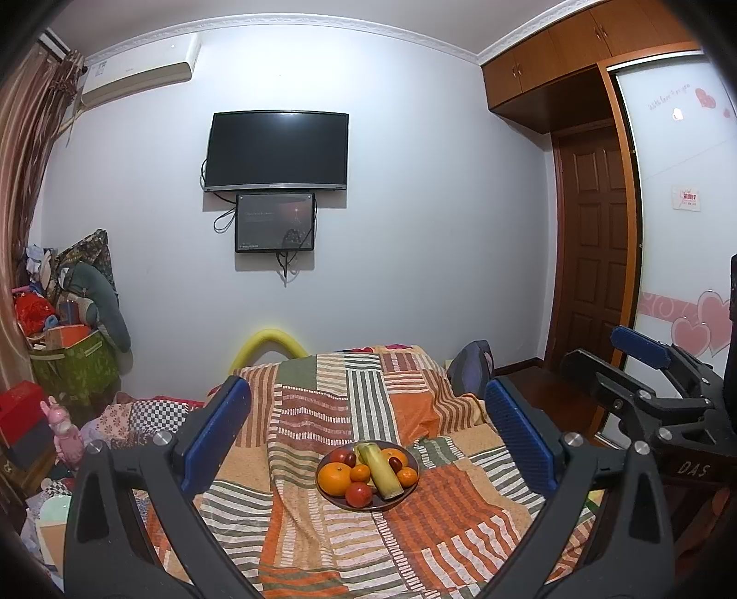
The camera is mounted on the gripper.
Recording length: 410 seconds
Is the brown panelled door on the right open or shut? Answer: The brown panelled door looks shut.
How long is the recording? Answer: The recording is 410 seconds long.
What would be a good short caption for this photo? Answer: Fruit plate in a home bedroom
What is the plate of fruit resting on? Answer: A patchwork cover
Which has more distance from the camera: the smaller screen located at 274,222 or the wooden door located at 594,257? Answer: wooden door
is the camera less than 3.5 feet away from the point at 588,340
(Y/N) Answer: N.
